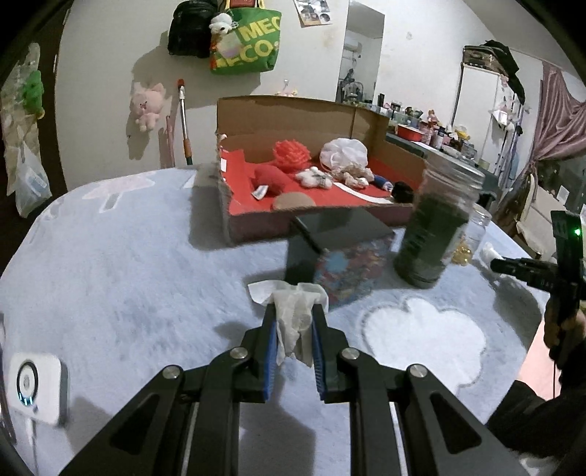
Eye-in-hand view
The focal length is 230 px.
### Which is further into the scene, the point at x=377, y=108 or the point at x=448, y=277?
the point at x=377, y=108

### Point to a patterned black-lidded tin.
x=339, y=256

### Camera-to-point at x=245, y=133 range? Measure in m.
approx. 0.371 m

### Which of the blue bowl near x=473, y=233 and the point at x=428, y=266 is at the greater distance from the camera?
No blue bowl in view, so I can't say.

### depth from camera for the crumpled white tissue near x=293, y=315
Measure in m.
approx. 0.114 m

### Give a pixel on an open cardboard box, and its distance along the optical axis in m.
x=281, y=110, 0.363 m

